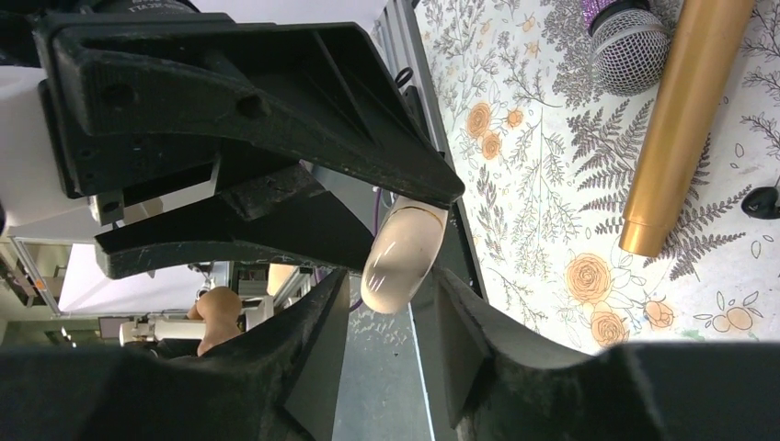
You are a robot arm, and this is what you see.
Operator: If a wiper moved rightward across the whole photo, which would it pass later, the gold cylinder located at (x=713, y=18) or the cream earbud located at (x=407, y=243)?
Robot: the gold cylinder
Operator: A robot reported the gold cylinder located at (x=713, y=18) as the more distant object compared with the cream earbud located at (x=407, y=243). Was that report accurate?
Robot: yes
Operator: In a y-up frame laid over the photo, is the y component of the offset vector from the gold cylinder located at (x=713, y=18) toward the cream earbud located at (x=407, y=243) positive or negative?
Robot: negative
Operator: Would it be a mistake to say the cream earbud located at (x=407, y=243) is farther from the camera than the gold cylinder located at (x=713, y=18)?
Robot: yes
